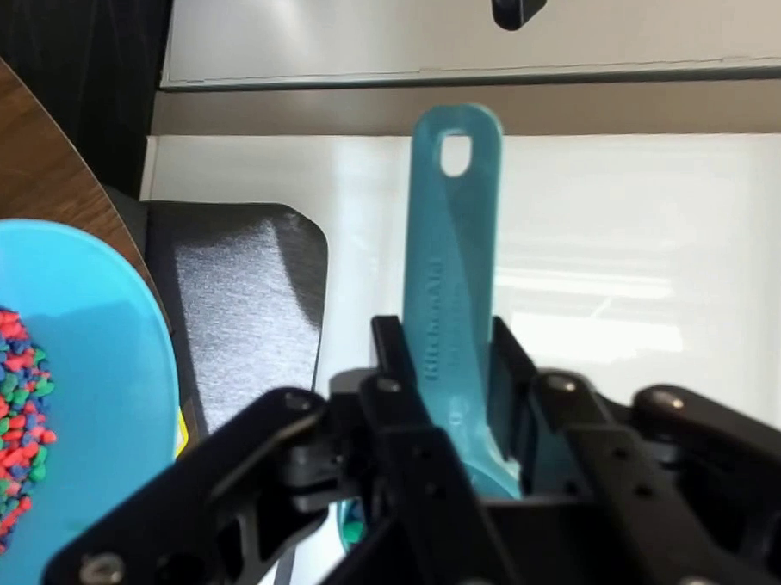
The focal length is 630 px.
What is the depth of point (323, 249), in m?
1.297
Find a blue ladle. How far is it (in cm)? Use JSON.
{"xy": [452, 267], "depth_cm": 16.2}
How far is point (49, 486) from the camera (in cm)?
27.2
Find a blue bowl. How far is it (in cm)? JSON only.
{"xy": [115, 405], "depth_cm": 27.5}
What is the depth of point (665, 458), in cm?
11.6
